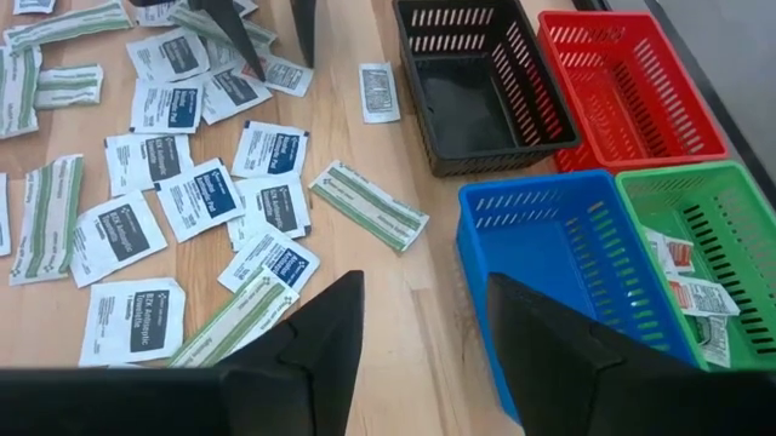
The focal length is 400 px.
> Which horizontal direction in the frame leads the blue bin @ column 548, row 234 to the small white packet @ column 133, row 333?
left
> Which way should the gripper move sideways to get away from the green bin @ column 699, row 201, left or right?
left
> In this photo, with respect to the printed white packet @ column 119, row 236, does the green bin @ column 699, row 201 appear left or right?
right
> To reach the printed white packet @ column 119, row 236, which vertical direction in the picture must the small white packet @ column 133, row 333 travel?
up
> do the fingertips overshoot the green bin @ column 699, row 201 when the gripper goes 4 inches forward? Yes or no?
no
